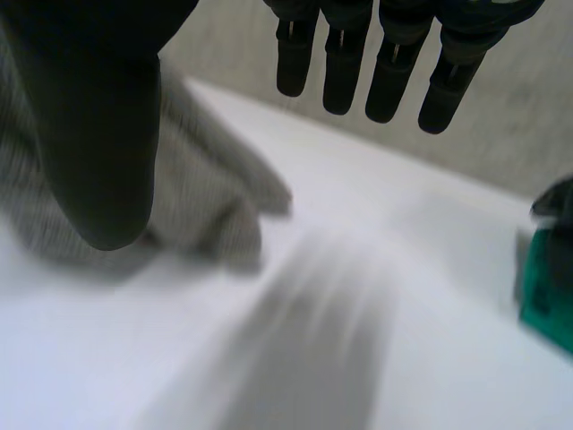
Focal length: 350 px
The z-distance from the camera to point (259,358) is 22.0 centimetres.
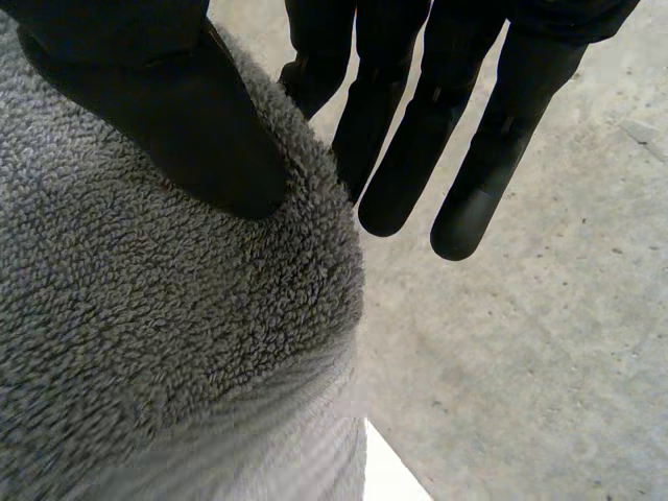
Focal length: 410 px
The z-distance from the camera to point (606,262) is 55.7 centimetres.
